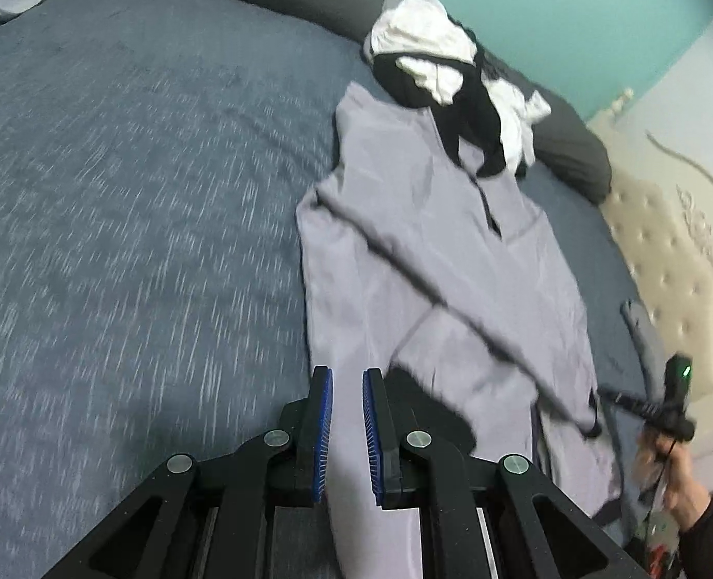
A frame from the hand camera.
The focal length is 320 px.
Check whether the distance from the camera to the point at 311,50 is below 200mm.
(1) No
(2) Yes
(1) No
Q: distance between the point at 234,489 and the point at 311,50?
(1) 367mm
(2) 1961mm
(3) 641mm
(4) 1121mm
(3) 641mm
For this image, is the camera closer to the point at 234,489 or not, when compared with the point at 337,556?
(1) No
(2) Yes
(2) Yes
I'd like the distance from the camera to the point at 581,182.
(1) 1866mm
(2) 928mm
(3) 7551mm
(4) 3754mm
(2) 928mm
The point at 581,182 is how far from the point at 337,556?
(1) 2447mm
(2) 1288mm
(2) 1288mm
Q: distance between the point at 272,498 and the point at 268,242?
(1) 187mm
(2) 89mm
(1) 187mm
